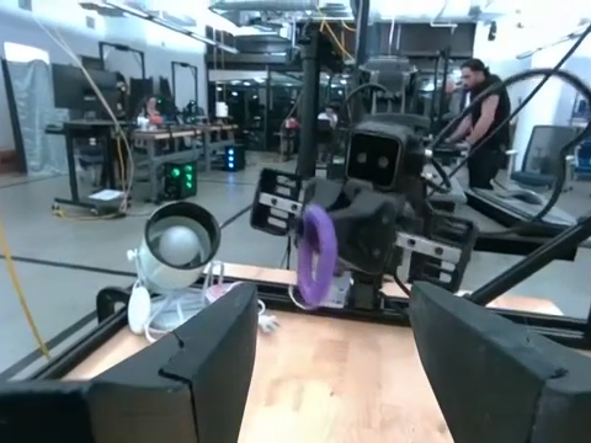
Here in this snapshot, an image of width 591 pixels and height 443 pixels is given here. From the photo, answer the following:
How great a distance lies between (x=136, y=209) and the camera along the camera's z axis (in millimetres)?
4651

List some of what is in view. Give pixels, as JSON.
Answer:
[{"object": "purple ring", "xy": [317, 254]}]

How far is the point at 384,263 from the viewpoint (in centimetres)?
28.5

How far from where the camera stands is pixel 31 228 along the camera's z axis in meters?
3.852

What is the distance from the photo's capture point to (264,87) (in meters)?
5.902

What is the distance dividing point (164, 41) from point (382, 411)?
6094mm

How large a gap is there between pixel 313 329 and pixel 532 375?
59.5cm

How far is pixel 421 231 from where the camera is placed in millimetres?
296

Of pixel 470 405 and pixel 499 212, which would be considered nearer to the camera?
pixel 470 405

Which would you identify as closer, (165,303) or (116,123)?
(165,303)

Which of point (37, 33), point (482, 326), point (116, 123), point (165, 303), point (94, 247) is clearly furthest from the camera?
point (37, 33)

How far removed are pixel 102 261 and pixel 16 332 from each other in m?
1.028

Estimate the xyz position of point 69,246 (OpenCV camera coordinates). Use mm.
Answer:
(-1943, 218, 3425)

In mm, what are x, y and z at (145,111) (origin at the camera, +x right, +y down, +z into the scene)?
(-1916, -1412, 5124)

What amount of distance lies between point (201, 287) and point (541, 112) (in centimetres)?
570.7

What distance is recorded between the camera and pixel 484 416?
0.235 ft

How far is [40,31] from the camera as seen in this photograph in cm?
509.6

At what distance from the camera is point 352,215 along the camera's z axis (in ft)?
0.866
